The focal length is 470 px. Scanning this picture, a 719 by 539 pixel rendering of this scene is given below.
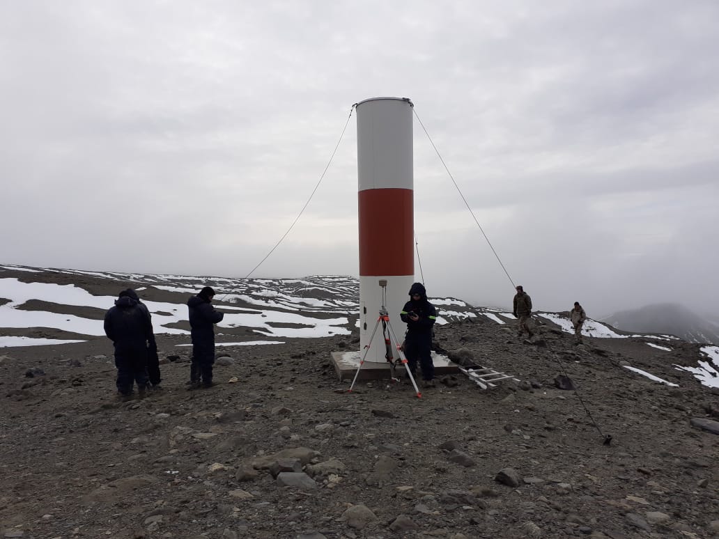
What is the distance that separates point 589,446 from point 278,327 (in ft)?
73.3

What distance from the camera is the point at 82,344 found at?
19750 millimetres

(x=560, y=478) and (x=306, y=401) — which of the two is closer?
(x=560, y=478)

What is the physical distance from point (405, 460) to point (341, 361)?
563 centimetres

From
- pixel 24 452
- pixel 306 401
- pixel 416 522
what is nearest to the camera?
pixel 416 522

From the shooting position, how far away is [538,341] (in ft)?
55.8

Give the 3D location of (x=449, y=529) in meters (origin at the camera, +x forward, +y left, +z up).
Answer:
(4.57, -0.88, -2.55)

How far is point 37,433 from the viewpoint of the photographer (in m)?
8.22

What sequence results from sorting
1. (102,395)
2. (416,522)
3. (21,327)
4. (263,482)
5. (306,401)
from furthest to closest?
(21,327)
(102,395)
(306,401)
(263,482)
(416,522)

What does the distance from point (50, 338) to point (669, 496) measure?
2317 cm

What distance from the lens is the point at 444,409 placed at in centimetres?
846

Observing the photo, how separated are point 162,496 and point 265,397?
3.98 meters

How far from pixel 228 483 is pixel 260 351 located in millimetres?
11593

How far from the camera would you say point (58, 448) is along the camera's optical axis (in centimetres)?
741

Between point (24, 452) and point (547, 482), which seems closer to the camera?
point (547, 482)

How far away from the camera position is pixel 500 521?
15.5 feet

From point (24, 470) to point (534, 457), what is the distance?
23.3 feet

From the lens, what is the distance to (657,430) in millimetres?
7996

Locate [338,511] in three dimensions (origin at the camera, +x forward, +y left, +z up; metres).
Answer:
(4.91, 0.22, -2.55)

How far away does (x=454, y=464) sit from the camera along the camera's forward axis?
6070mm

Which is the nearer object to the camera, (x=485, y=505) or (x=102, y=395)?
(x=485, y=505)

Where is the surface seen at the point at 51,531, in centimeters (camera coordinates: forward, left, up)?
(463, 305, -260)

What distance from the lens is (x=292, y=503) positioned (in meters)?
5.05
